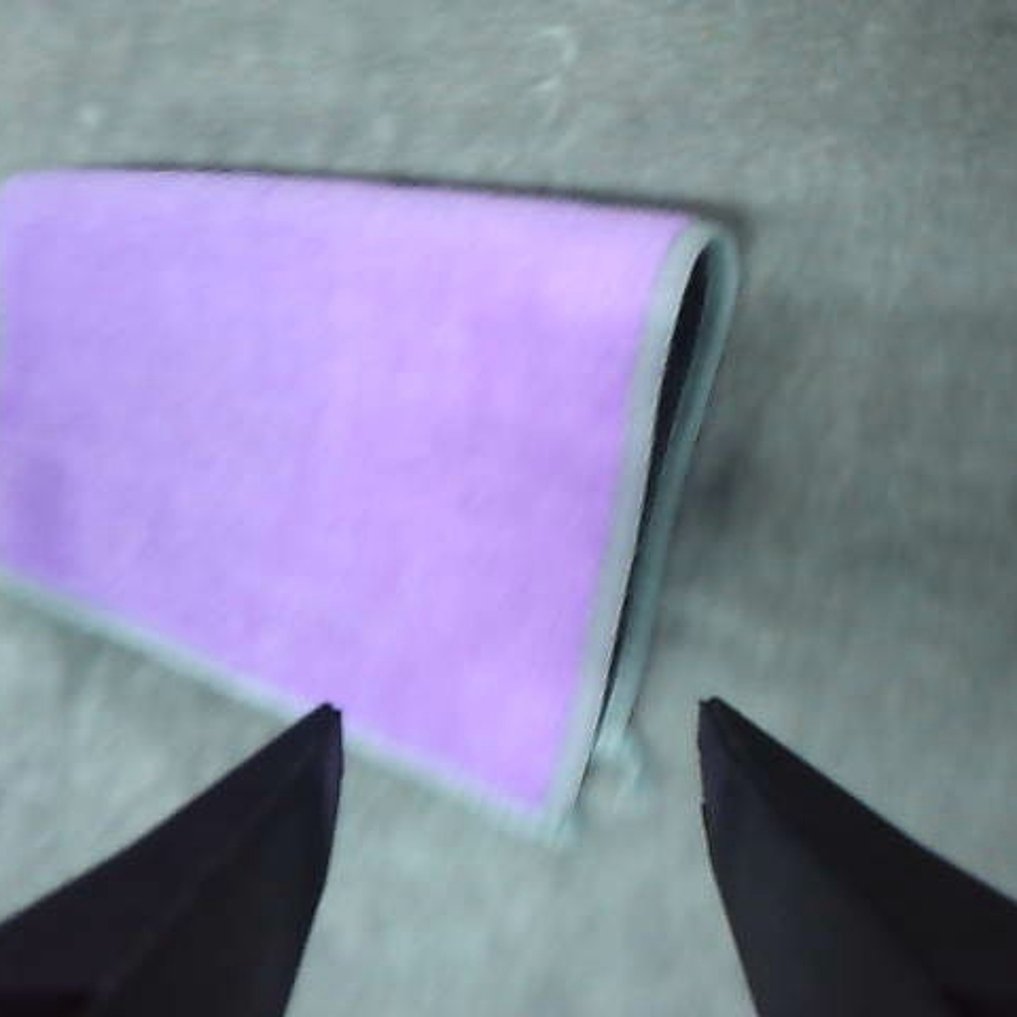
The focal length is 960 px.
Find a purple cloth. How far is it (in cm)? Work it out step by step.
Location: (316, 429)
Endpoints: (256, 695), (346, 184)
Span in pixels = √((346 − 256)² + (695 − 184)²) = 519 px
Physical span ≈ 12.9 cm
Distance = focal length × physical span / span in pixels = 960 × 12.9 / 519 = 23.9 cm
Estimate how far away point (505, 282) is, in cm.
19.8
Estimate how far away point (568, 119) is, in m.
0.215
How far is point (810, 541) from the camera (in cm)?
18.0
